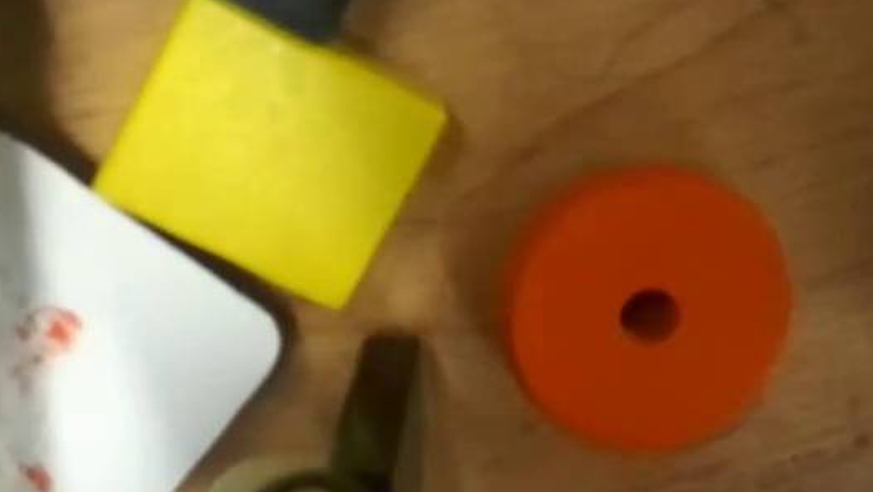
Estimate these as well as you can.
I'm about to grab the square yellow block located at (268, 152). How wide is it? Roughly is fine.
32 millimeters

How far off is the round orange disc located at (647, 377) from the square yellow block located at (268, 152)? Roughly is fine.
54 millimeters

